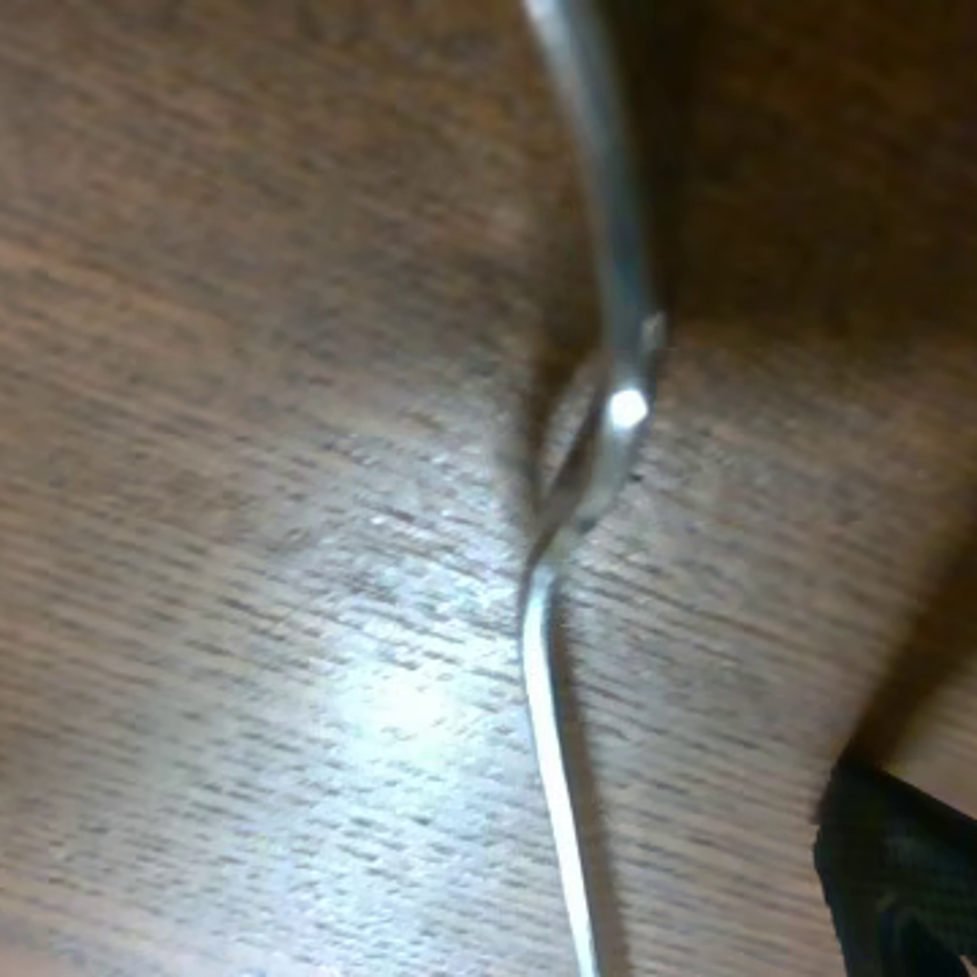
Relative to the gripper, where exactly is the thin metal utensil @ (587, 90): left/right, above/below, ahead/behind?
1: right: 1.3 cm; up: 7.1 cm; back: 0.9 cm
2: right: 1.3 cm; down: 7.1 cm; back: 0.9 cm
1
